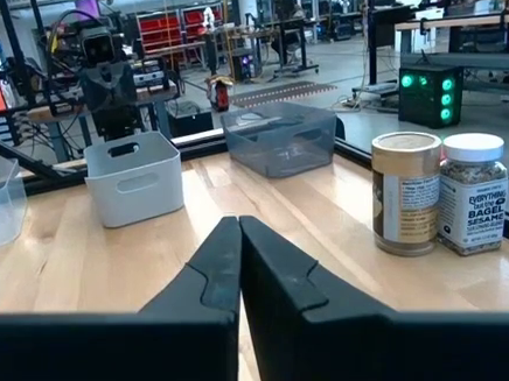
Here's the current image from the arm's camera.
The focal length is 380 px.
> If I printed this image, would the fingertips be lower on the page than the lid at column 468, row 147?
Yes.
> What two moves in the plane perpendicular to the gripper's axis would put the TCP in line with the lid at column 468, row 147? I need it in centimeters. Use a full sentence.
To line the gripper up with the lid at column 468, row 147 in its own frame, it should move 22 centimeters right and 4 centimeters down.
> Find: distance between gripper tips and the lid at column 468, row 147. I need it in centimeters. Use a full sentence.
Measured from the fingertips, the lid at column 468, row 147 is 31 centimeters away.
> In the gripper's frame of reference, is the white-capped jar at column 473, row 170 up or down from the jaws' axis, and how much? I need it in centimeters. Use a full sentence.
The up/down offset of the white-capped jar at column 473, row 170 from the tool axis, in the gripper frame, is 6 centimeters down.
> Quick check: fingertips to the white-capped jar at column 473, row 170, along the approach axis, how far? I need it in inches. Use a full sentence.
The along-axis distance from the fingertips to the white-capped jar at column 473, row 170 works out to 9 inches.
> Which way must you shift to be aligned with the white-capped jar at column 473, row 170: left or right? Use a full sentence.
The white-capped jar at column 473, row 170 lies to the gripper's right.
